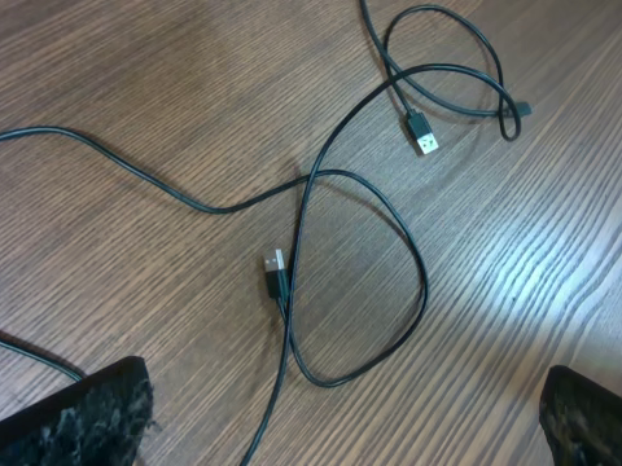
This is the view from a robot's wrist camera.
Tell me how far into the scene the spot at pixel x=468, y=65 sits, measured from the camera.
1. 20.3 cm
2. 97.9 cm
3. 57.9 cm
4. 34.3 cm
4
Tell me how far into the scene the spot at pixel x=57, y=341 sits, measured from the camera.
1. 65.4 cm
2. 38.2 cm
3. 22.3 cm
3
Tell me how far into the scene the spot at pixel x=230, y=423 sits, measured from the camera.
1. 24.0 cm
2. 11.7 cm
1
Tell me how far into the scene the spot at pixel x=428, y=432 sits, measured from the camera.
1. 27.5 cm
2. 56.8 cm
1
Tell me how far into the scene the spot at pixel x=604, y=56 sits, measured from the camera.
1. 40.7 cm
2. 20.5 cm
1
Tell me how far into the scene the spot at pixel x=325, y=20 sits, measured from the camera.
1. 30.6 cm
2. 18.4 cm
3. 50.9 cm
1
